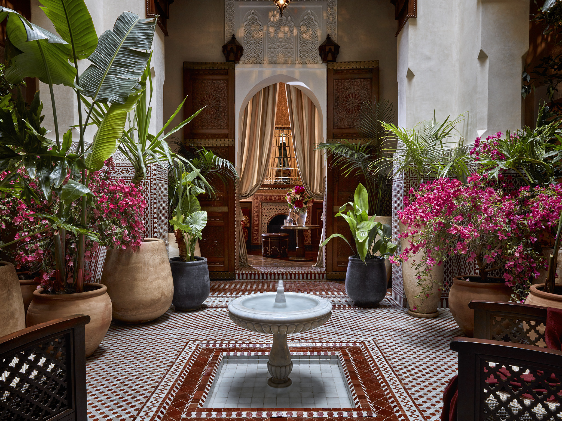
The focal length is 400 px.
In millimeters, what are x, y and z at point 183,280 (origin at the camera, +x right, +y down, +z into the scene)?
(-1040, 748, 4251)

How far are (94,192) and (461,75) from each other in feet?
13.6

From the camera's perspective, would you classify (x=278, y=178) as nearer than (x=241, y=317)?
No

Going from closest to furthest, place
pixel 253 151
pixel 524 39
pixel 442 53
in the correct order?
pixel 524 39
pixel 442 53
pixel 253 151

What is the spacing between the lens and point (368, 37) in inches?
246

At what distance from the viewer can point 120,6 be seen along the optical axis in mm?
4696

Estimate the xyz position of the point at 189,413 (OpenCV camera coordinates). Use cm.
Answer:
(-50, 113, 221)

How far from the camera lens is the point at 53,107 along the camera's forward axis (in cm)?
249

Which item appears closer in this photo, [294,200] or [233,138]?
[233,138]

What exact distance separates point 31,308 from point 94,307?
1.43ft

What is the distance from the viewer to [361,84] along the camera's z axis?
6.14 meters

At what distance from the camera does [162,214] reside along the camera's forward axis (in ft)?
15.9

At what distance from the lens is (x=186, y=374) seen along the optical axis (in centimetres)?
274

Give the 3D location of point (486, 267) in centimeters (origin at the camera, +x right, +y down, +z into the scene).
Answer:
(187, 52, 366)

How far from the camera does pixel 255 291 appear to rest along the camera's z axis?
17.5 feet

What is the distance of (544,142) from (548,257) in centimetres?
97

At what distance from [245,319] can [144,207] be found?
162cm

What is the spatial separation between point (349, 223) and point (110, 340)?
2.70m

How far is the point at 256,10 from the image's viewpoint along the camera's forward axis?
6214 millimetres

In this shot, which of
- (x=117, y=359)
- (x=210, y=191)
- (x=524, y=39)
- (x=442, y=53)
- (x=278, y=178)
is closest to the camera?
(x=117, y=359)

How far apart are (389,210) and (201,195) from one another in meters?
2.86

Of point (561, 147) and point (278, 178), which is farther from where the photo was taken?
point (278, 178)

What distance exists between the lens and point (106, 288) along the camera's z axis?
10.1 feet
